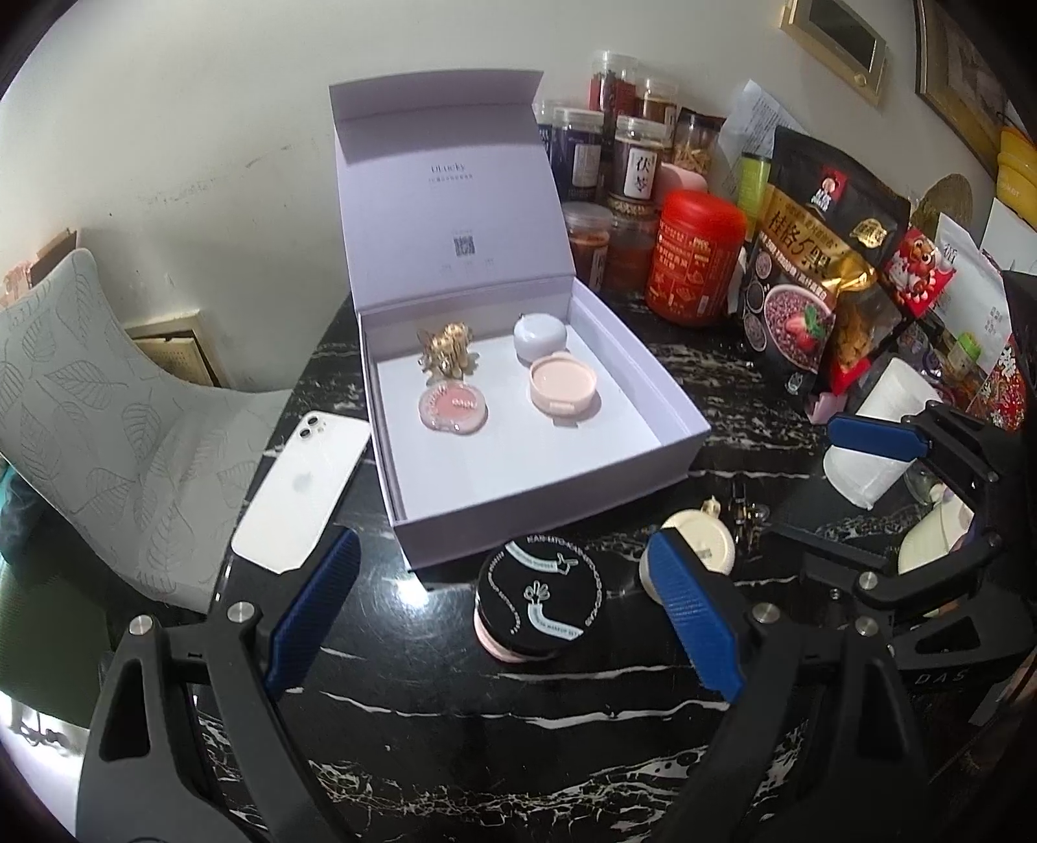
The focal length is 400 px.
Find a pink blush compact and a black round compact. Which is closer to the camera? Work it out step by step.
Pink blush compact: pixel (563, 384), depth ≈ 33.0 cm
Black round compact: pixel (538, 589), depth ≈ 18.5 cm
Comparison: 18.5 < 33.0
Answer: black round compact
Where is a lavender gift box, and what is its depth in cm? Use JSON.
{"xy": [448, 200], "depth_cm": 34.7}
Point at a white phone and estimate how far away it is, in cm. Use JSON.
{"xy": [282, 525], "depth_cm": 24.8}
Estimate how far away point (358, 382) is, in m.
0.361
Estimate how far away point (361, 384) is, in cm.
36.0
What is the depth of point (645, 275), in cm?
44.9
